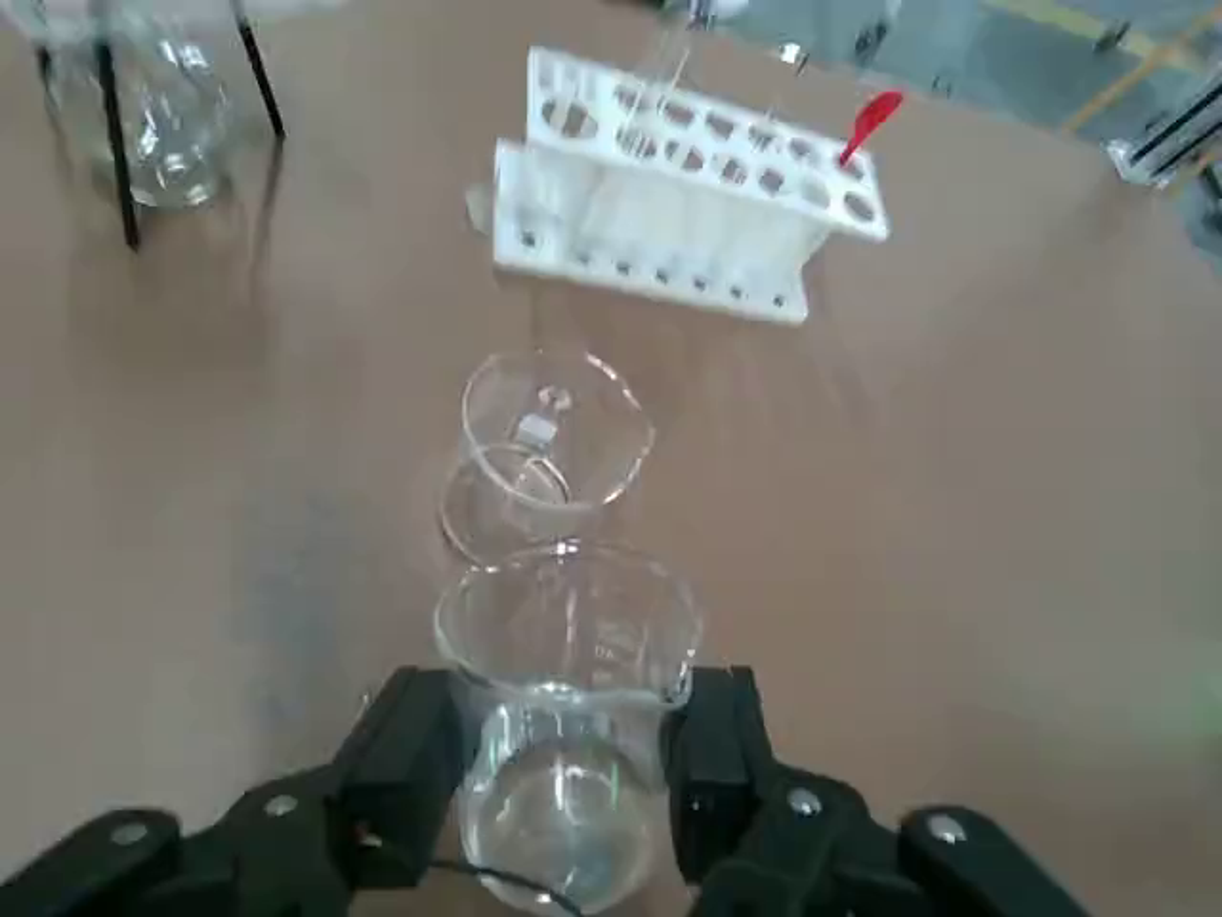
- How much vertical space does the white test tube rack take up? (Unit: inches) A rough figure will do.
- It stands 4 inches high.
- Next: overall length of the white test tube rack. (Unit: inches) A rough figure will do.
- About 9 inches.
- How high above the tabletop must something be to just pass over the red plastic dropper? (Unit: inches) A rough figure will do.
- Its top is 6 inches up.
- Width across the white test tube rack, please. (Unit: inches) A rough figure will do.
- It's about 5 inches across.
